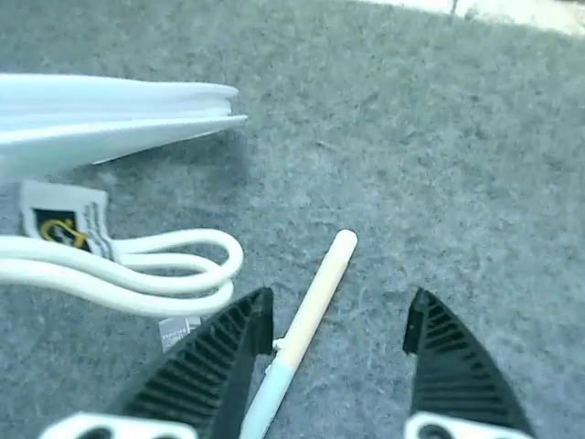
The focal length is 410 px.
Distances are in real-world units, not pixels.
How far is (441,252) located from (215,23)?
217 millimetres

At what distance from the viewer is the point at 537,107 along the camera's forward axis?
21.5 centimetres

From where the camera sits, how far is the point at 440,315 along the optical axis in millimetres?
112

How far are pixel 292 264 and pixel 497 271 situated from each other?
0.100 metres

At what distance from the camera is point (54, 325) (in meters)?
0.238

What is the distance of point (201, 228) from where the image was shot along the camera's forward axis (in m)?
0.236

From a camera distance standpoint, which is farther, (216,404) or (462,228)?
(462,228)

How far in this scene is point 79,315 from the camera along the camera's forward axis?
236 mm

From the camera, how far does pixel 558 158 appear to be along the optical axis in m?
0.204

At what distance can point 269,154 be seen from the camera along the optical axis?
0.796 ft

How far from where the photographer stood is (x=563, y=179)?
201 mm

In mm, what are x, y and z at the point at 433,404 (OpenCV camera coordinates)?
(26, 36, 81)

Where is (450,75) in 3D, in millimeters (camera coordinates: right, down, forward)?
(83, -81, 233)

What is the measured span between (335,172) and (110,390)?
0.549ft

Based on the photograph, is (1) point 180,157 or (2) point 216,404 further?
(1) point 180,157

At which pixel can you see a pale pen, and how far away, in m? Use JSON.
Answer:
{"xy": [311, 307], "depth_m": 0.199}

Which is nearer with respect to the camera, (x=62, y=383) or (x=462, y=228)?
(x=462, y=228)

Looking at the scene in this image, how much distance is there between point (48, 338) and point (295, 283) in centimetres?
14.8
